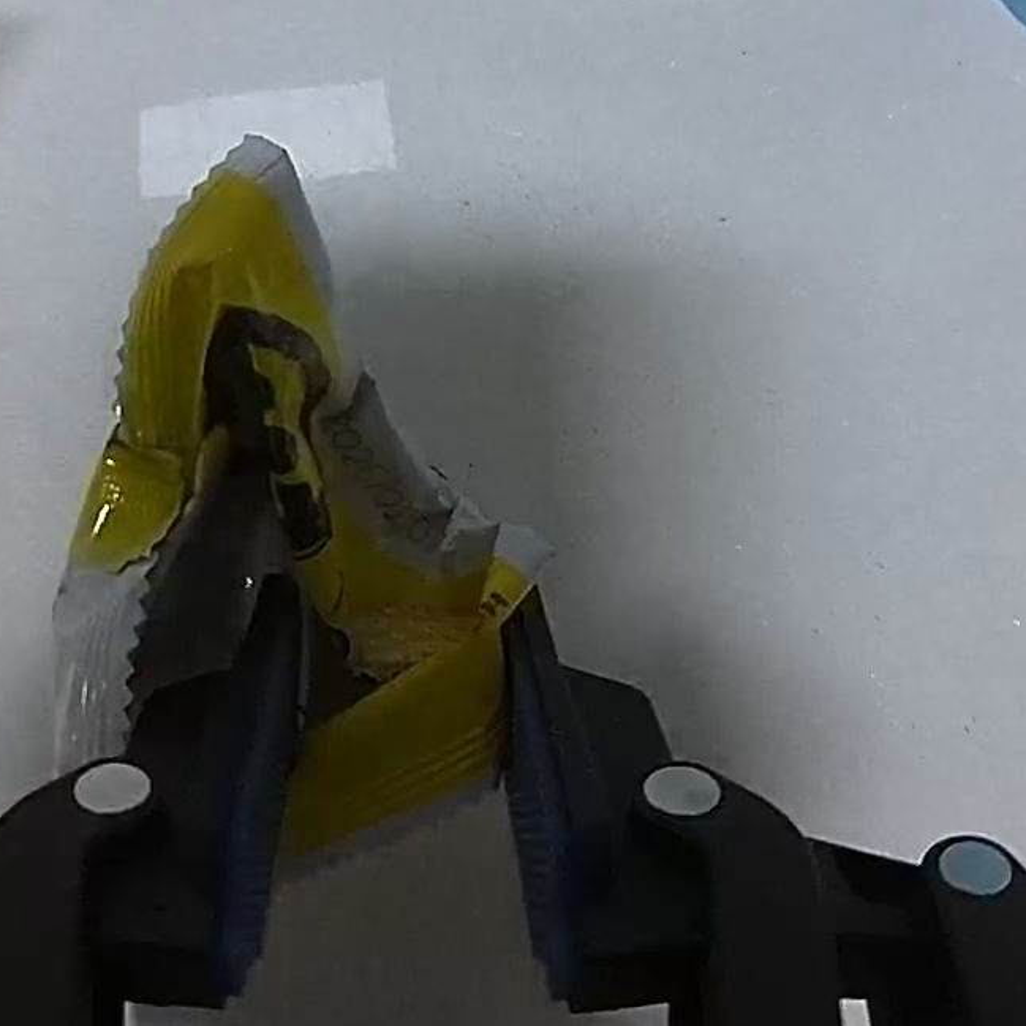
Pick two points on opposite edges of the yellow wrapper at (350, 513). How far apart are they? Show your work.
Actual size ≈ 5.0 cm
Edge pixels: (101, 452), (542, 561)
Size in the image = √((542 - 101)² + (561 - 452)²) = 454 px
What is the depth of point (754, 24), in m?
0.23
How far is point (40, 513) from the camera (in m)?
0.17
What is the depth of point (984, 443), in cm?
17.7
